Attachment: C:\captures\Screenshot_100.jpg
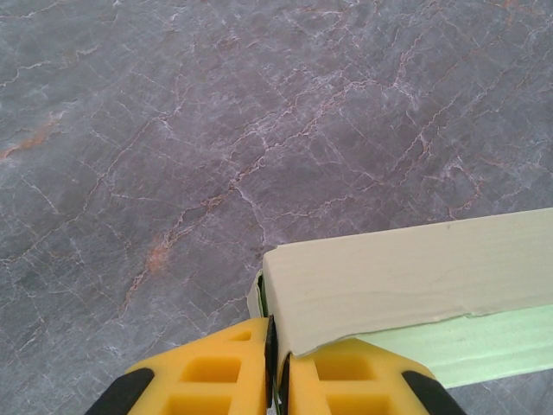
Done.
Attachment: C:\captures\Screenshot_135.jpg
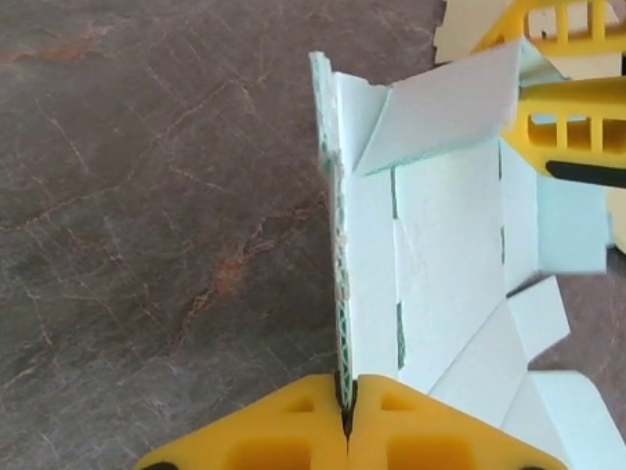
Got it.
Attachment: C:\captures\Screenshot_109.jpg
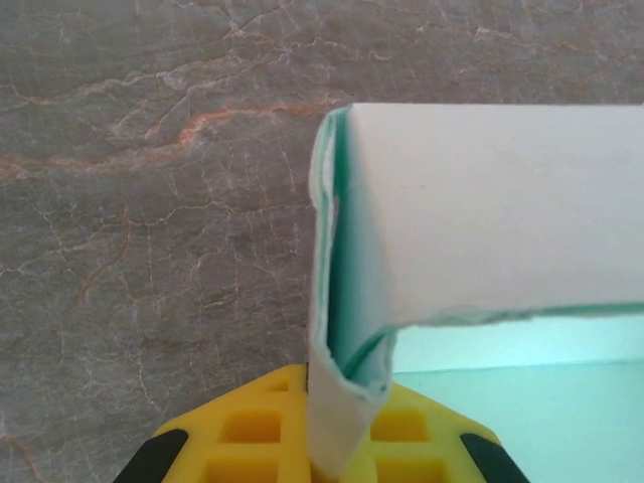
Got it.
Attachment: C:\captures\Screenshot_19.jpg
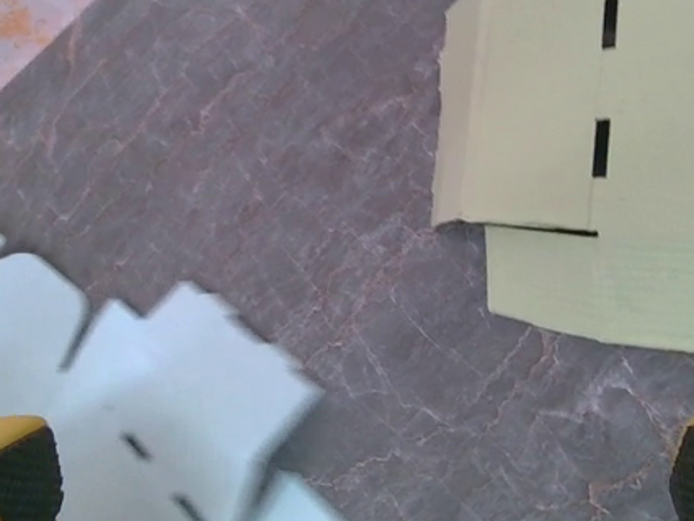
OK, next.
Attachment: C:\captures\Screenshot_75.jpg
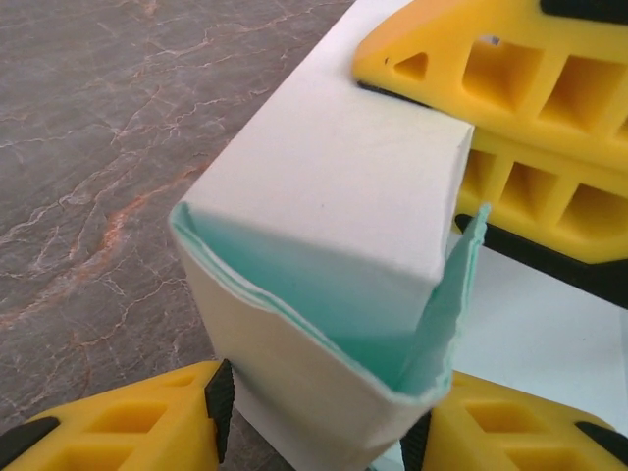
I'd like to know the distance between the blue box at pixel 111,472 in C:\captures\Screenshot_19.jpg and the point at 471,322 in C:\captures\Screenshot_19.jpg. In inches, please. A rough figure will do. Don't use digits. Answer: Eight inches.
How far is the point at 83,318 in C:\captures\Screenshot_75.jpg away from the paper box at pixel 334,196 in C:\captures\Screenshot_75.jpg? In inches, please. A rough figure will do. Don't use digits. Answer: Five inches.
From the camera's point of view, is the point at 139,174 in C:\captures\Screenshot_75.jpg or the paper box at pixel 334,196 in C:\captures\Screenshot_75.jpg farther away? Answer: The point at 139,174 in C:\captures\Screenshot_75.jpg.
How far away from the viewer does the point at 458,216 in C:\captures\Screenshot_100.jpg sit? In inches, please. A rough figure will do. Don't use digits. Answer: Nine inches.
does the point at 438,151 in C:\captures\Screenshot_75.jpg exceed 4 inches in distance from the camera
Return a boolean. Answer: False
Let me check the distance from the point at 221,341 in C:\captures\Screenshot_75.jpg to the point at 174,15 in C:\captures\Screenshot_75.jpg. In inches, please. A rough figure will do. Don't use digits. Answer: Eleven inches.
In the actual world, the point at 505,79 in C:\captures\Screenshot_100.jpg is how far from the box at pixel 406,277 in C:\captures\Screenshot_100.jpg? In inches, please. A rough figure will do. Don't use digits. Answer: Eleven inches.
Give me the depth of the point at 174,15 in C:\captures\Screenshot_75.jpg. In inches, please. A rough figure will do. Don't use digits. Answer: Eleven inches.
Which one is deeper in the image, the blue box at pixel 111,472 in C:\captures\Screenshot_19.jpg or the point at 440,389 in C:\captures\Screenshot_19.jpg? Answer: The blue box at pixel 111,472 in C:\captures\Screenshot_19.jpg.
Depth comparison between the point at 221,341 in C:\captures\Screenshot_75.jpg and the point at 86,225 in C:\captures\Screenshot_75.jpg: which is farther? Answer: The point at 86,225 in C:\captures\Screenshot_75.jpg.
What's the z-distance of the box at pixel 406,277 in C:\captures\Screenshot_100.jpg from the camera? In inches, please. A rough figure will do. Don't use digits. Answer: Three inches.
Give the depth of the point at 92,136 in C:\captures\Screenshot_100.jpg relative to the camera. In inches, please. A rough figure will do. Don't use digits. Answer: Eight inches.
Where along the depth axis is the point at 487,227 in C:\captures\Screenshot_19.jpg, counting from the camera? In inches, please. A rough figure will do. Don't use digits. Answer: Nine inches.
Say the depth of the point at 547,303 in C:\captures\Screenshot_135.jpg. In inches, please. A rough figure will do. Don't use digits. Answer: Twelve inches.
